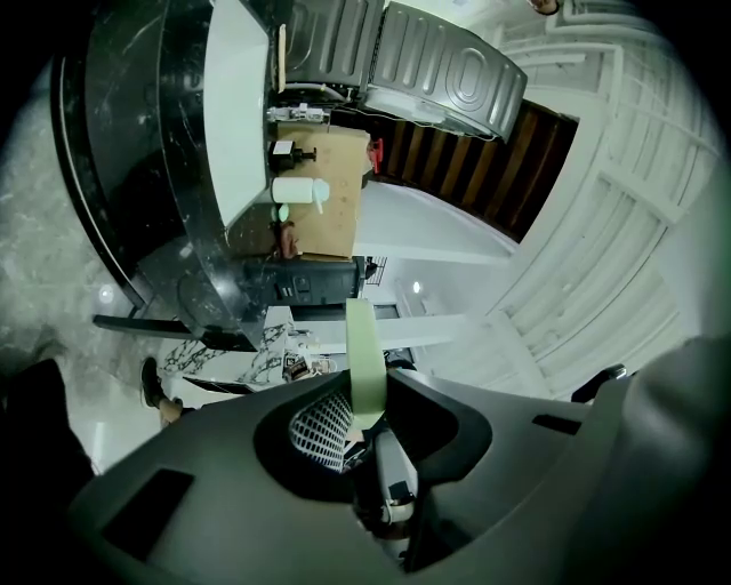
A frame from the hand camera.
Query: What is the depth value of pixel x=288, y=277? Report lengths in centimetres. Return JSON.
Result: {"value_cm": 130}
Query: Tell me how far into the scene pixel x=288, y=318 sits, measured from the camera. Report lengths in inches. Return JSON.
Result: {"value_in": 40}
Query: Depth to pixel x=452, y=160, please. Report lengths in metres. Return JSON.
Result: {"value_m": 1.53}
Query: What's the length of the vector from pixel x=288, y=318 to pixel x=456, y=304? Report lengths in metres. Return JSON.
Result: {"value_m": 2.27}
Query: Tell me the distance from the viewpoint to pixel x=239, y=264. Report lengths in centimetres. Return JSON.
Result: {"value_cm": 33}
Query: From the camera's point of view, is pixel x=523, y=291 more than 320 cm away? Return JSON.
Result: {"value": false}
